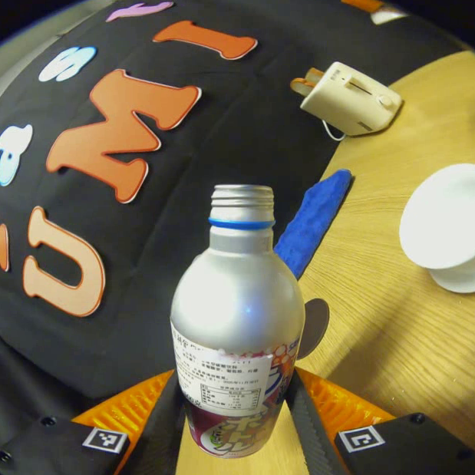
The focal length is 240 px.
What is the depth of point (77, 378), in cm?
57.1
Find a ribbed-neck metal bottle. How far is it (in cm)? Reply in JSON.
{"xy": [237, 308], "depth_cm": 8.1}
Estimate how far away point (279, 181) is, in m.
0.48
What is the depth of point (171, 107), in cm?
39.9
